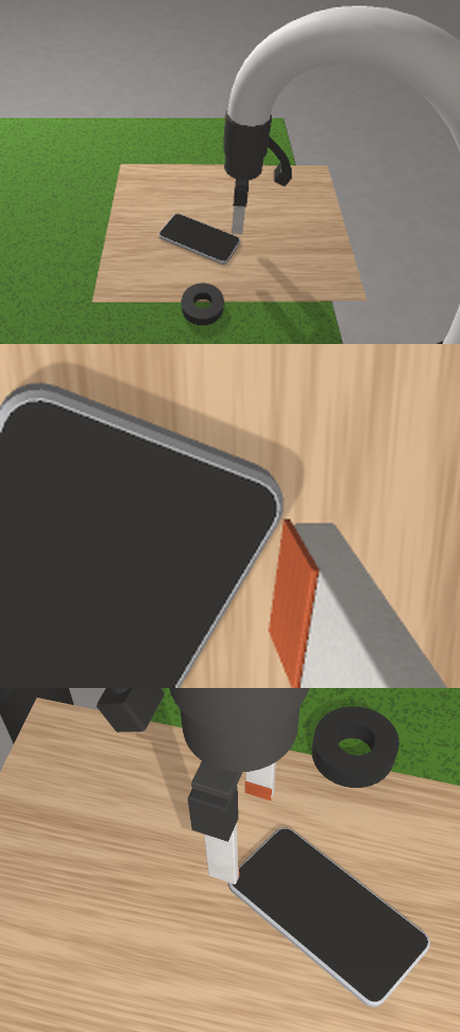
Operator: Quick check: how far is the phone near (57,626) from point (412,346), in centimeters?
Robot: 10.7
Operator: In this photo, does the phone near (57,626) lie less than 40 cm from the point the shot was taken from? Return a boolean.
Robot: True
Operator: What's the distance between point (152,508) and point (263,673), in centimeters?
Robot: 6.6
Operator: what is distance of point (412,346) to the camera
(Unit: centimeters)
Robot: 18.6
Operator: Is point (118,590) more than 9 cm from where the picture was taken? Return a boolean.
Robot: True
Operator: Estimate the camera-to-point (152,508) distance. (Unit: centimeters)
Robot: 18.4
